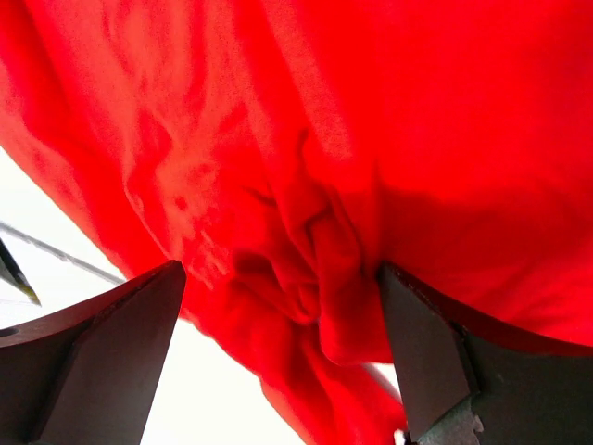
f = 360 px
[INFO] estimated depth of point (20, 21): 0.153m
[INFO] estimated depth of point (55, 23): 0.151m
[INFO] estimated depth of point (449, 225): 0.125m
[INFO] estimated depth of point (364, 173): 0.120m
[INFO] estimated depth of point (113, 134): 0.171m
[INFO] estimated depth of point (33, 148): 0.181m
